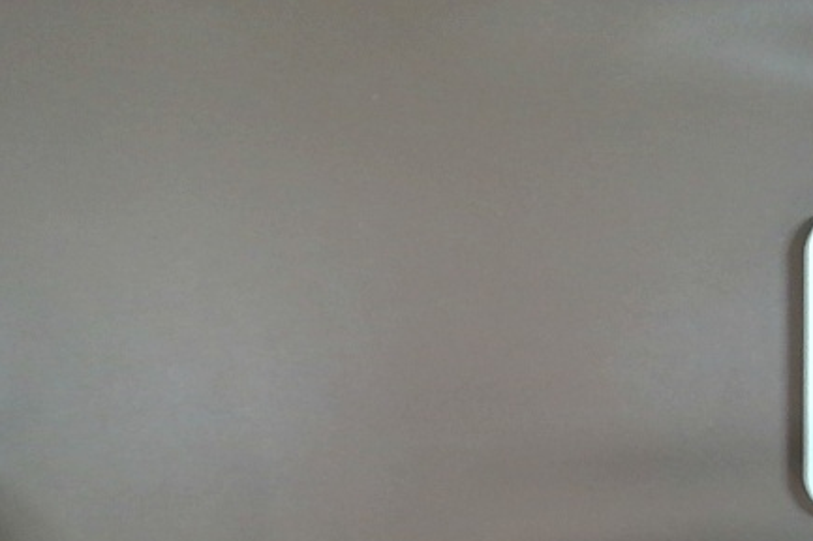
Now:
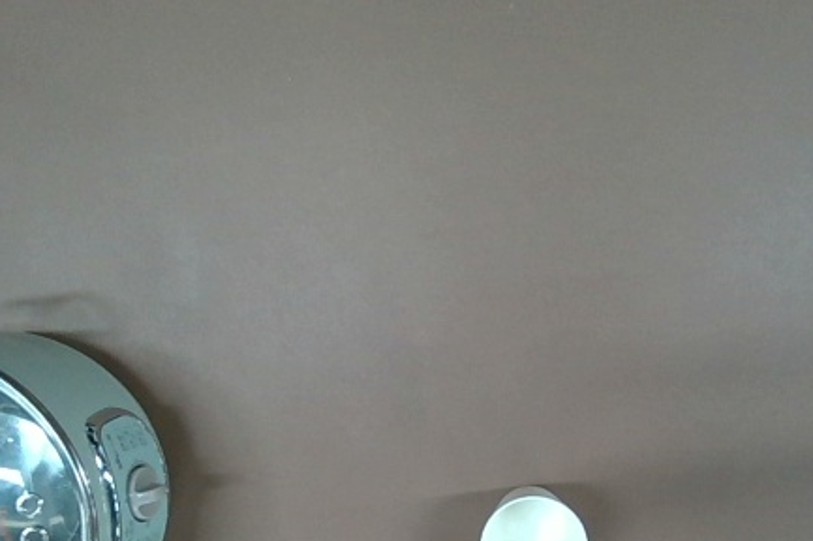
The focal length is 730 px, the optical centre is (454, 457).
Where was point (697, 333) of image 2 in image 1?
[580, 452]
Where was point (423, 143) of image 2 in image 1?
[274, 236]
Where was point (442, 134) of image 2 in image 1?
[296, 227]
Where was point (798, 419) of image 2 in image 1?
out of view
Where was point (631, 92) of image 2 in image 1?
[504, 192]
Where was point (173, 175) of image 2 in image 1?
out of view
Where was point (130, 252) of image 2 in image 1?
out of view
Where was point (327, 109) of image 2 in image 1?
[167, 196]
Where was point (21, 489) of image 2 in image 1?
out of view
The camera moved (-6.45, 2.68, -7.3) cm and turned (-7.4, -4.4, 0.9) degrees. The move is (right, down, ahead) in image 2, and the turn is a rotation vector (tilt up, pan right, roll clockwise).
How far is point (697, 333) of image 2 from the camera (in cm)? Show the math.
Same point in image 1: (580, 452)
Lens distortion: small
Corrected for the turn = (580, 452) rotated by (7.4, 4.4, -0.9) degrees = (639, 354)
Shift in x = 639 - 697 = -58 px
Pixels from centre = 639 - 454 = 185 px
Depth = (focal length × move right - pixels from centre × move ahead) / shift = (730 × (-6.45) - 185 × (-7.3)) / (-58) = (-4708.5 - (-1350.5)) / (-58) = -3358 / (-58) = 57.9 cm
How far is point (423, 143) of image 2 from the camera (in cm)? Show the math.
Same point in image 1: (274, 236)
Lens distortion: small
Corrected for the turn = (274, 236) rotated by (7.4, 4.4, -0.9) degrees = (321, 135)
Shift in x = 321 - 423 = -102 px
Pixels from centre = 321 - 454 = -133 px
Depth = (focal length × move right - pixels from centre × move ahead) / shift = (730 × (-6.45) - (-133) × (-7.3)) / (-102) = (-4708.5 - 970.9) / (-102) = -5679.4 / (-102) = 55.7 cm
